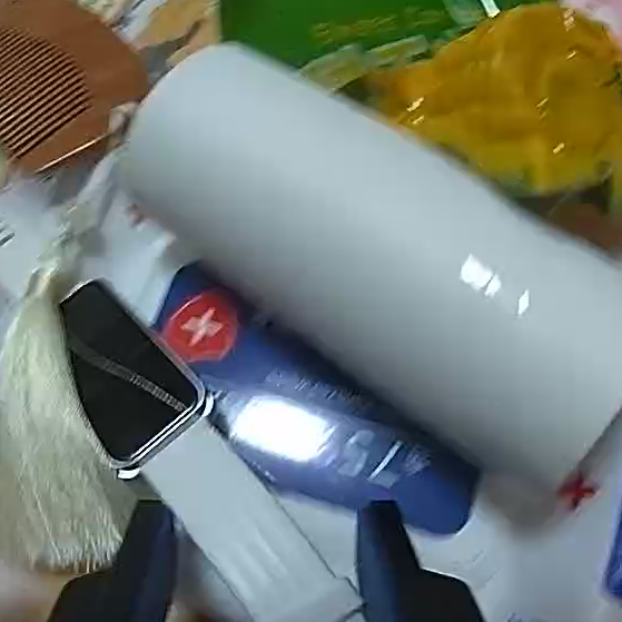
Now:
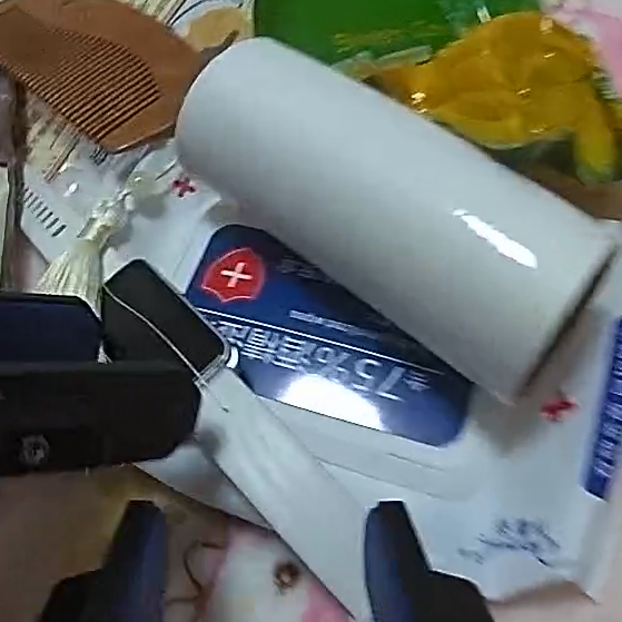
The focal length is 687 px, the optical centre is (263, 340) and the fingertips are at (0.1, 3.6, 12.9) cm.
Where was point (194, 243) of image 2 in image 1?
[151, 285]
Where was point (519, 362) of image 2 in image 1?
[548, 462]
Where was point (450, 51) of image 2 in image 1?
[452, 49]
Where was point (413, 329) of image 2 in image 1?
[413, 413]
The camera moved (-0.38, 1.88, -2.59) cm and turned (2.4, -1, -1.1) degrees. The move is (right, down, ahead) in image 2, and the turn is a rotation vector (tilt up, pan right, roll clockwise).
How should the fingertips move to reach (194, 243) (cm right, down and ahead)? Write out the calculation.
Same point in image 1: (151, 285)
Lens distortion: small
Corrected for the turn = (151, 285) rotated by (-2.4, 1, 1.1) degrees = (164, 312)
Parallax in y = 312 - 243 = 69 px
Pixels from centre = 312 - 340 = -28 px
Depth = (focal length × move down - pixels from centre × move ahead) / parallax = (687 × 1.88 - (-28) × (-2.59)) / 69 = (1291.56 - 72.52) / 69 = 1219.04 / 69 = 17.7 cm
Right of the camera = (x - centre x) × depth / focal length = (194 - 263) × 17.7 / 687 = -1.8 cm
Down from the camera = (y - centre y) × depth / focal length = (243 - 340) × 17.7 / 687 = -2.5 cm
From the fingertips = (right, down, depth) - fingertips = (-1.8, -2.5, 17.7) - (0.1, 3.6, 12.9) = (-1.9, -6.1, 4.8) cm
Is that point where the fingertips would close? no
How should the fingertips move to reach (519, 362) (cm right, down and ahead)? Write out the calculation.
Same point in image 1: (548, 462)
Lens distortion: large, but it mostly cancels out here
Corrected for the turn = (548, 462) rotated by (-2.4, 1, 1.1) degrees = (562, 499)
Parallax in y = 499 - 362 = 137 px
Pixels from centre = 499 - 340 = 159 px
Depth = (focal length × move down - pixels from centre × move ahead) / parallax = (687 × 1.88 - 159 × (-2.59)) / 137 = (1291.56 - (-411.81)) / 137 = 1703.37 / 137 = 12.4 cm
Right of the camera ≈ 4.9 cm
Down from the camera ≈ 0.4 cm
From the fingertips = (right, down, depth) - fingertips = (4.9, 0.4, 12.4) - (0.1, 3.6, 12.9) = (4.8, -3.2, -0.5) cm
Is that point where the fingertips would close? no
